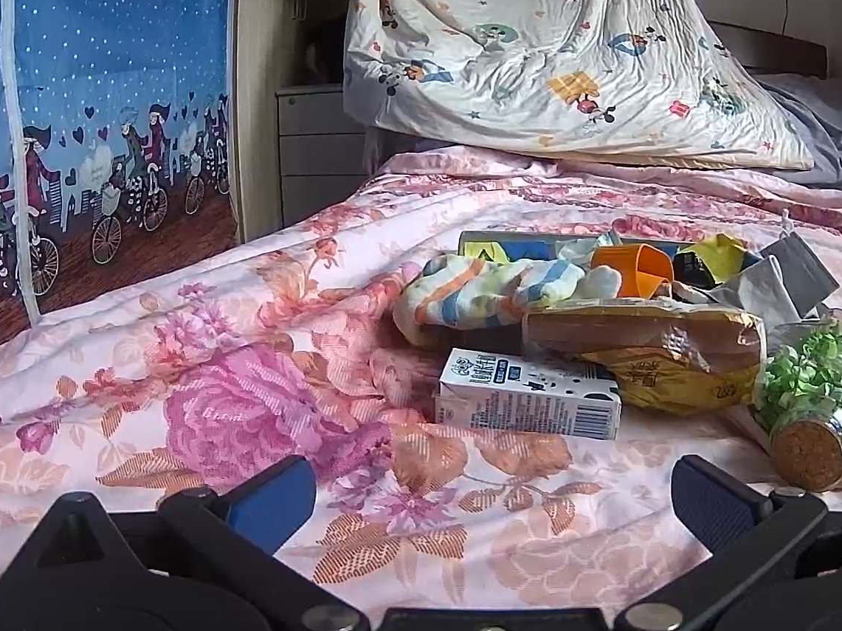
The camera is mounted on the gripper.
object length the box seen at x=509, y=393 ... 11.6 cm
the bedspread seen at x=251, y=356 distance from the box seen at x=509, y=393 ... 17.9 cm
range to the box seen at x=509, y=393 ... 34.7 cm
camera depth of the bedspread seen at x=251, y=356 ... 35.7 cm
